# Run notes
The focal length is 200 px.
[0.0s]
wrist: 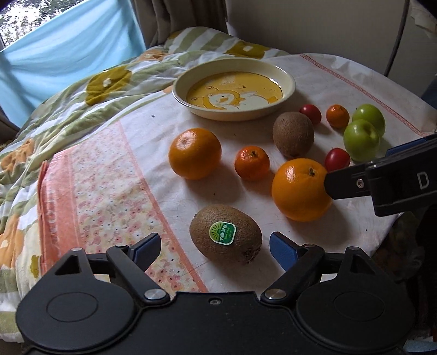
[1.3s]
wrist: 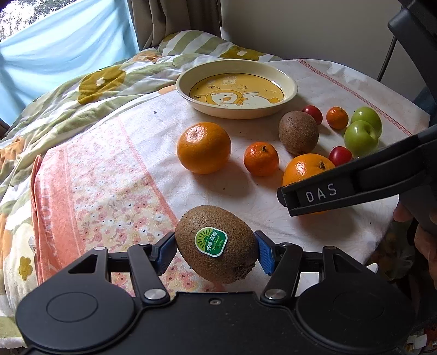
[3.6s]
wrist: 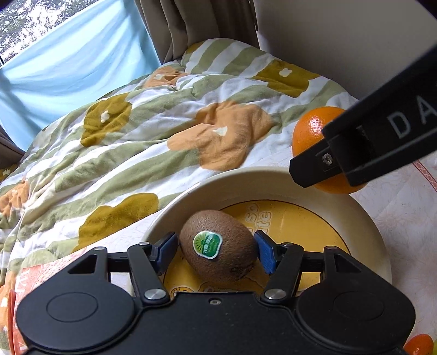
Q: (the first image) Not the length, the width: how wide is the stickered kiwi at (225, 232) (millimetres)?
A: about 62mm
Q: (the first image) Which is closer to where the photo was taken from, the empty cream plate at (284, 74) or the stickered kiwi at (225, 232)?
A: the stickered kiwi
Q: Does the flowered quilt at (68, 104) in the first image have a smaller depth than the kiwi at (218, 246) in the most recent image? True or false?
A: false
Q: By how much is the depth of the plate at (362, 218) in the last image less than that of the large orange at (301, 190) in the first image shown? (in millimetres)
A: 33mm
